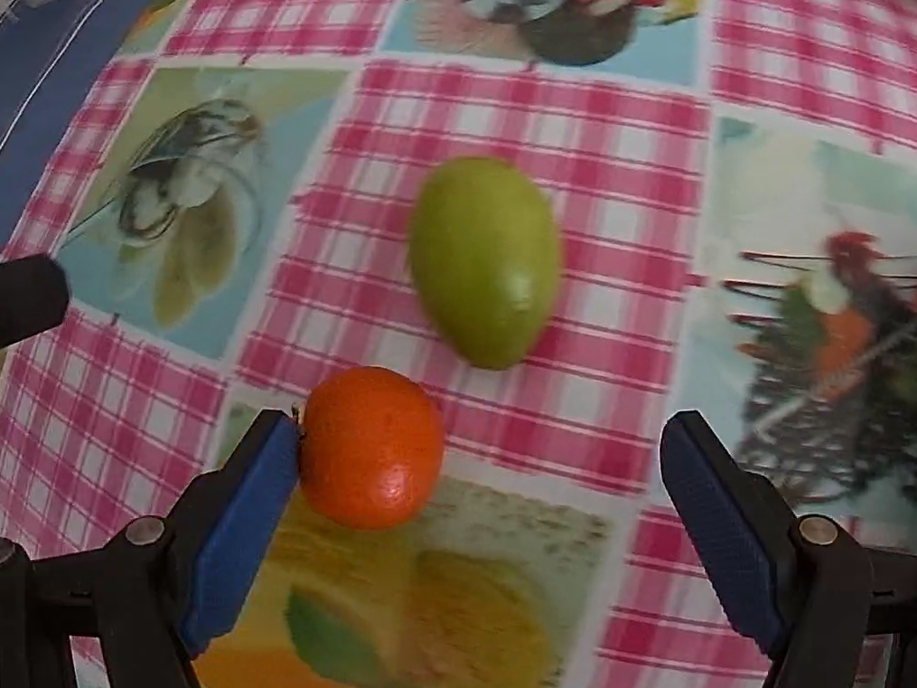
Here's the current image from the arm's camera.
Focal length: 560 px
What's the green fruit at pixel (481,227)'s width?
about 36 mm
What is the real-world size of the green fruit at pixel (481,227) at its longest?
about 51 mm
